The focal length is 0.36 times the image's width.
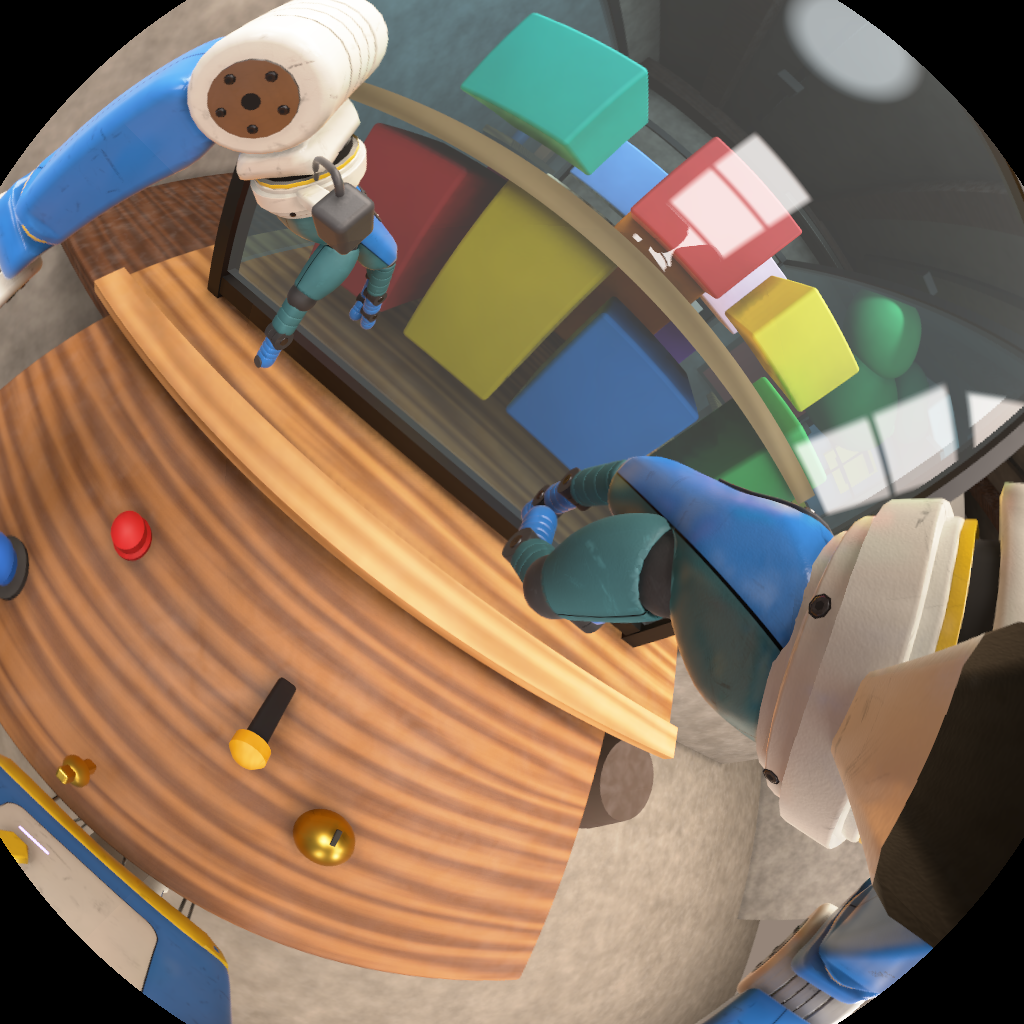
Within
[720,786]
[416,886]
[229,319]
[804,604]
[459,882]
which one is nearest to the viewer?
[804,604]

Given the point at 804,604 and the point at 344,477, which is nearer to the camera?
the point at 804,604

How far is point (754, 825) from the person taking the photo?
6.358 feet

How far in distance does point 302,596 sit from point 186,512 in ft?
0.570

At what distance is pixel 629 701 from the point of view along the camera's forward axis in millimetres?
493

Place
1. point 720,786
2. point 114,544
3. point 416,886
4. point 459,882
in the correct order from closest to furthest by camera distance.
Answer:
point 114,544
point 416,886
point 459,882
point 720,786

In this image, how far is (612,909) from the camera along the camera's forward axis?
100.1 cm

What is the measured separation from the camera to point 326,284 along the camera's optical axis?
0.182 metres

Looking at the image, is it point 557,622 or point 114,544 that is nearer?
point 114,544

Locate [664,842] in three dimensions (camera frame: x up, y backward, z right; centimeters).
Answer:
(-194.2, -138.8, 89.6)

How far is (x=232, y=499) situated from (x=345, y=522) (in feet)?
0.509

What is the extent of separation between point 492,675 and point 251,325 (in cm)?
61.3

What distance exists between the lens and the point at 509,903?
0.919 feet

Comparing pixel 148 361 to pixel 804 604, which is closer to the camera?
pixel 804 604

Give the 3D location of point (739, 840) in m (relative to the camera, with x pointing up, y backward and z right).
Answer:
(-2.756, -1.739, 1.909)

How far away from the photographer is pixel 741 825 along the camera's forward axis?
1837 mm

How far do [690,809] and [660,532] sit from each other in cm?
272.3

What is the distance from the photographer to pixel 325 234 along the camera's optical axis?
9.5 cm

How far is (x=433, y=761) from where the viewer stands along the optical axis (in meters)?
0.350

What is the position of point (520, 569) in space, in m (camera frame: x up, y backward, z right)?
(-0.021, -0.134, 0.003)

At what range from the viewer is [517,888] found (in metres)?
0.299

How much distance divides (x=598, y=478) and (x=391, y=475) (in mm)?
354

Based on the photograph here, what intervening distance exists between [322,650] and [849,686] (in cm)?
42.1
